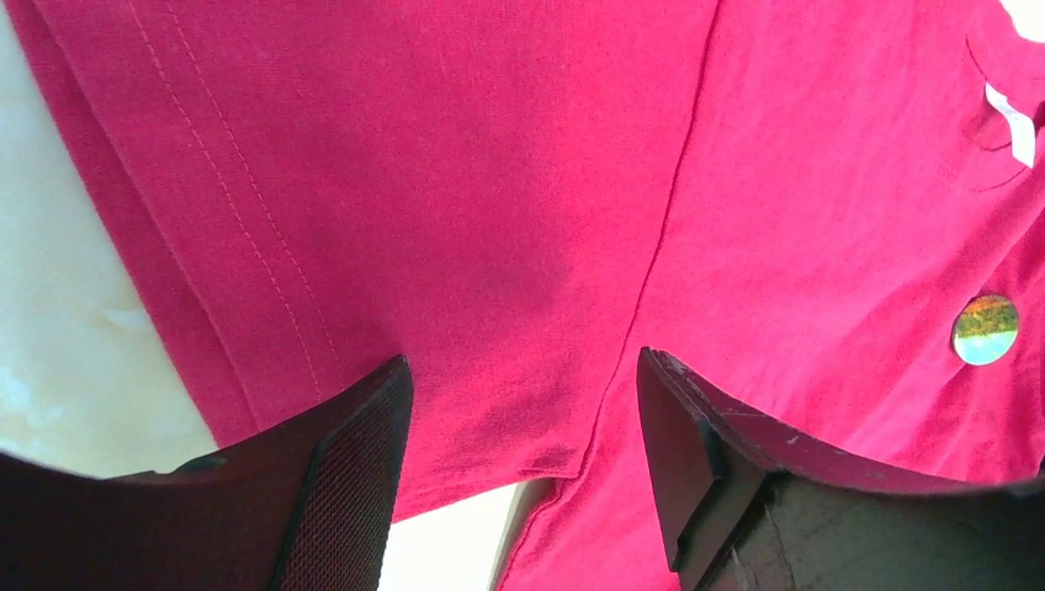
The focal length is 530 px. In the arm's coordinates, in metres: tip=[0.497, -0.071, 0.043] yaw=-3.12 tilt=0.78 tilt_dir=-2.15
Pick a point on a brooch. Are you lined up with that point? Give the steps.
Brooch: pixel (986, 329)
Where the gripper would land if lowered vertically: (506, 347)
Error right in the image ≈ 0.308 m
Error up in the image ≈ -0.041 m, ignoring height (the point only appears above the landing spot because of the viewpoint)
Image right, in the arm's axes = (cos(yaw), sin(yaw)) = (cos(-3.12), sin(-3.12)) = (-1.000, -0.022)
Image up, in the arm's axes = (-sin(yaw), cos(yaw)) = (0.022, -1.000)
Move = error right * image right + error up * image up = 0.308 * (-1.000, -0.022) + (-0.041) * (0.022, -1.000) = (-0.309, 0.034) m
Goal = tip + move = (0.497, -0.071) + (-0.309, 0.034) = (0.188, -0.037) m
Distance to move = sqrt((-0.309)^2 + 0.034^2) = 0.311 m
Lined up (within 0.02 m)? 0.311 >= 0.02, so no
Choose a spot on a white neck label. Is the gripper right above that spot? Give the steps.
White neck label: pixel (1013, 123)
Where the gripper would land if lowered vertically: (506, 347)
Error right in the image ≈ 0.274 m
Error up in the image ≈ 0.073 m
Image right, in the arm's axes = (cos(yaw), sin(yaw)) = (cos(-3.12), sin(-3.12)) = (-1.000, -0.022)
Image up, in the arm's axes = (-sin(yaw), cos(yaw)) = (0.022, -1.000)
Move = error right * image right + error up * image up = 0.274 * (-1.000, -0.022) + 0.073 * (0.022, -1.000) = (-0.272, -0.079) m
Goal = tip + move = (0.497, -0.071) + (-0.272, -0.079) = (0.225, -0.150) m
Distance to move = sqrt((-0.272)^2 + (-0.079)^2) = 0.283 m
Lined up (within 0.02 m)? 0.283 >= 0.02, so no
